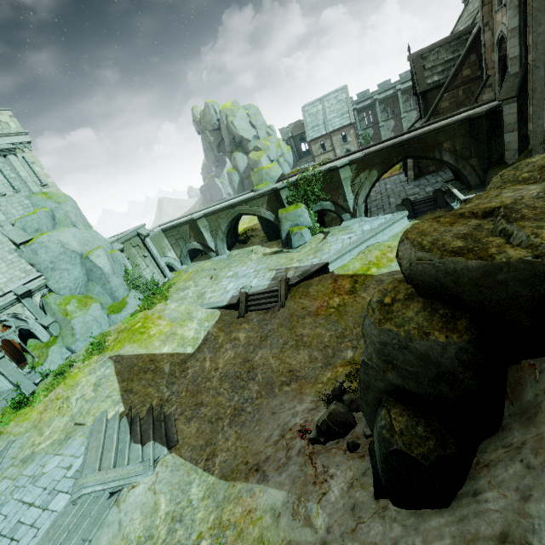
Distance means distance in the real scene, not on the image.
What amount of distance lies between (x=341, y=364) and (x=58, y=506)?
1176 cm

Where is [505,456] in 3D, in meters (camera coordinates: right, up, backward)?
(2.78, -2.20, -3.25)

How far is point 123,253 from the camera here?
2455 cm

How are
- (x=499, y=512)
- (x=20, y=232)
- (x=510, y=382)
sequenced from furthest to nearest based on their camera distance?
(x=20, y=232) → (x=510, y=382) → (x=499, y=512)

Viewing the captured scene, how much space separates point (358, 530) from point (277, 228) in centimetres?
2365

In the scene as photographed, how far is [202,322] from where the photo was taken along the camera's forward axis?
60.2 ft

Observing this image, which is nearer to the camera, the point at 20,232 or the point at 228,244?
the point at 20,232

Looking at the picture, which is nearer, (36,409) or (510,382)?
(510,382)

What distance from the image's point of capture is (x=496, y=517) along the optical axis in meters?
2.99

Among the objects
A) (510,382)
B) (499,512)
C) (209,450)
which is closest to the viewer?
(499,512)

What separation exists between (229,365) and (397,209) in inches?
692

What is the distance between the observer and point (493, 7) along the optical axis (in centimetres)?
1727

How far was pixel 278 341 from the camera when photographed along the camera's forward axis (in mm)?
14648

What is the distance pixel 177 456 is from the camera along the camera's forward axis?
10688mm

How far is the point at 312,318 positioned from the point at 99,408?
11.7m

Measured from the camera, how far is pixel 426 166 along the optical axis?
86.8ft

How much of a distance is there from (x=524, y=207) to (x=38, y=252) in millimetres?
24071

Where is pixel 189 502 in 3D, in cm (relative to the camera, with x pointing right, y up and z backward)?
(-264, -734, -868)

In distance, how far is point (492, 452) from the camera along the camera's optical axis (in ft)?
11.4

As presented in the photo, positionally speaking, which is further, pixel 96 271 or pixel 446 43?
pixel 446 43

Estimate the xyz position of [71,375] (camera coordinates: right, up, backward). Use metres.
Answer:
(-12.34, -6.31, -16.77)

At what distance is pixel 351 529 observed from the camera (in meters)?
4.80

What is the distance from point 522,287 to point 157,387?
51.4 ft
